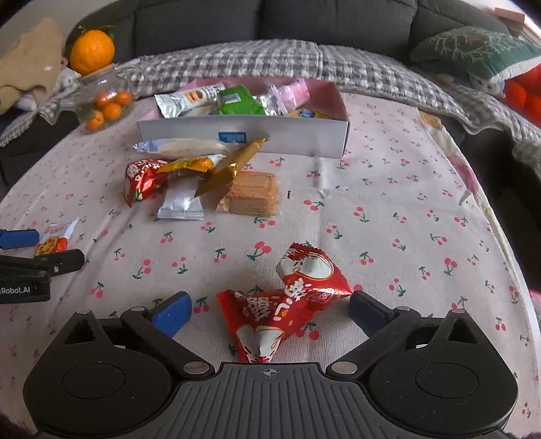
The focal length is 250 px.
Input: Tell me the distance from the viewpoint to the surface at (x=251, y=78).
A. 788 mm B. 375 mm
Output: B
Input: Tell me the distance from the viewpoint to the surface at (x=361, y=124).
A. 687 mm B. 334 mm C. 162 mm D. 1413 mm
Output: B
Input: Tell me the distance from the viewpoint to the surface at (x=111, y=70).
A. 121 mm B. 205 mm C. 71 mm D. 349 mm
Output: D
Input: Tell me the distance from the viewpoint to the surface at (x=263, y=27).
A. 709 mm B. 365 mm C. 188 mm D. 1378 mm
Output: A
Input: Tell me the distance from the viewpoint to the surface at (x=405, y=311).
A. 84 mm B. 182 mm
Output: A
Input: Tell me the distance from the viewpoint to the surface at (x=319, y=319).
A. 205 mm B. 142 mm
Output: B
